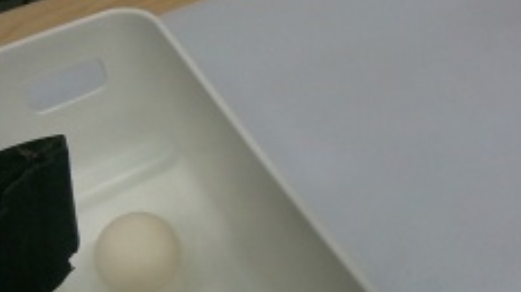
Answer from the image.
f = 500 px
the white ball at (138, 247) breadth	3.8 cm.
